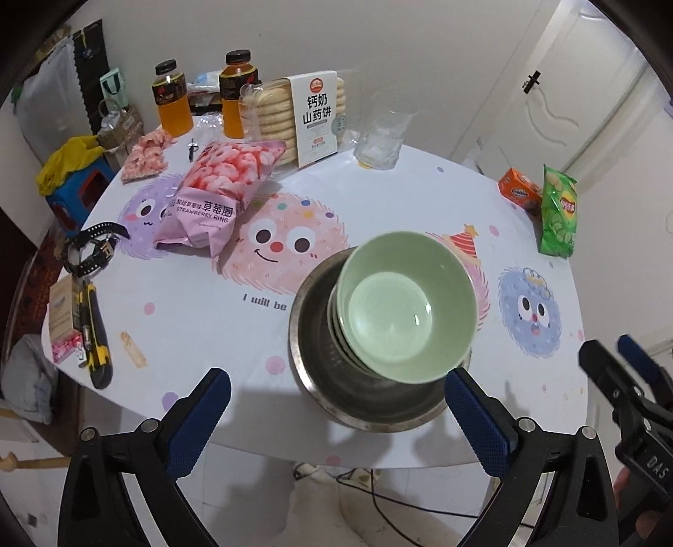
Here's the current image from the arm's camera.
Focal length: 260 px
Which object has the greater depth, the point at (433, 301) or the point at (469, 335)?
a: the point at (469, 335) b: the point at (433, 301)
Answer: b
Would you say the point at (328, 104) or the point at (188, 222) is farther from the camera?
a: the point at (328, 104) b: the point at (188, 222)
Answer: a
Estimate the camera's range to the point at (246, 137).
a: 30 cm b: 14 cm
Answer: a
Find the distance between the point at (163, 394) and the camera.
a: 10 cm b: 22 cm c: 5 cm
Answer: b
